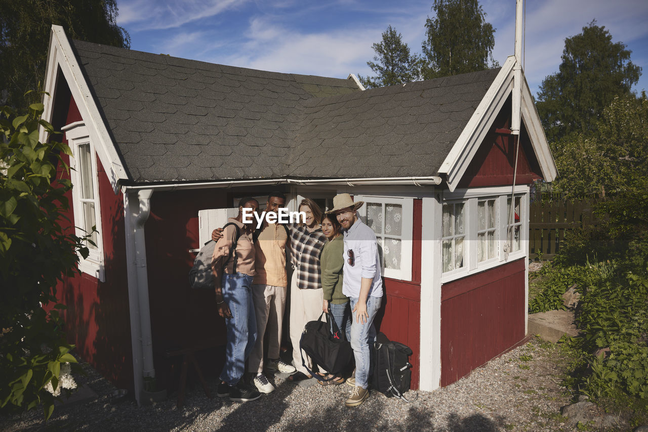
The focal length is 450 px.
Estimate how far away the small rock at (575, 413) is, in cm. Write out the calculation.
Opposite edges: (563, 407), (593, 407)
Actual size ≈ 31.5 cm
Apparent size = 593 − 563 = 30 px
Distance = focal length × actual size / apparent size = 450 × 31.5 / 30 = 472.5 cm
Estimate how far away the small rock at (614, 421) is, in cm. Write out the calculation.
Opposite edges: (601, 424), (627, 424)
Actual size ≈ 24.6 cm
Apparent size = 627 − 601 = 26 px
Distance = focal length × actual size / apparent size = 450 × 24.6 / 26 = 425.8 cm
